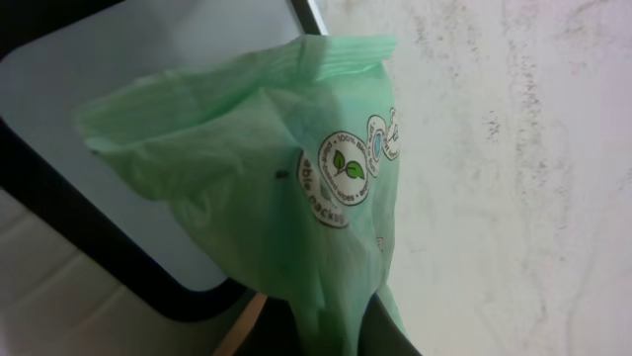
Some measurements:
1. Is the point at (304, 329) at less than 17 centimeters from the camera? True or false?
true
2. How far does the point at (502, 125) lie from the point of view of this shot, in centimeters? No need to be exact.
Close to 13 centimeters.
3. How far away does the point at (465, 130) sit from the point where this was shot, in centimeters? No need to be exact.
Depth: 14 centimeters.
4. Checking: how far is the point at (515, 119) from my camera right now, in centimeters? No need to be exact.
Estimated at 13 centimeters.
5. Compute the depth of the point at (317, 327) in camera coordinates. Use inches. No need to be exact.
3 inches from the camera.
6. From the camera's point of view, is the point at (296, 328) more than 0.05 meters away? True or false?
true
